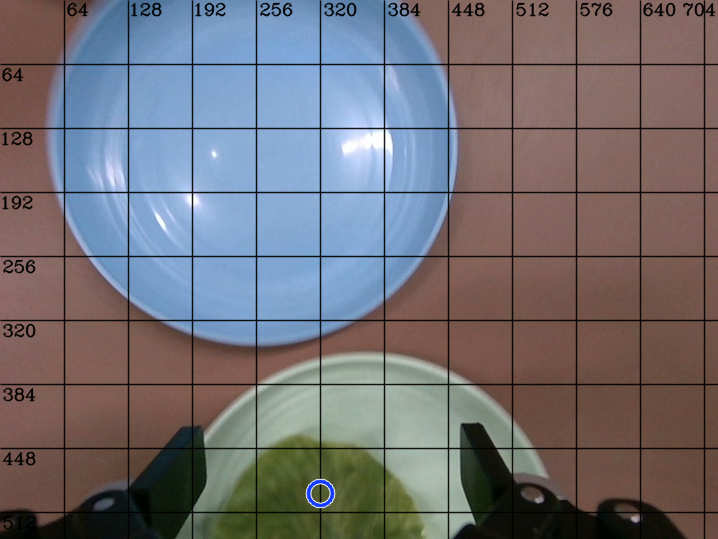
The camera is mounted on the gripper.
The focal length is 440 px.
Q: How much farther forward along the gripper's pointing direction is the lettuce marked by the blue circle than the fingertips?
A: The lettuce marked by the blue circle: 4.4 cm.
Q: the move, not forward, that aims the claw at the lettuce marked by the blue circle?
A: That's 0.9 cm to the left and 5.6 cm down.
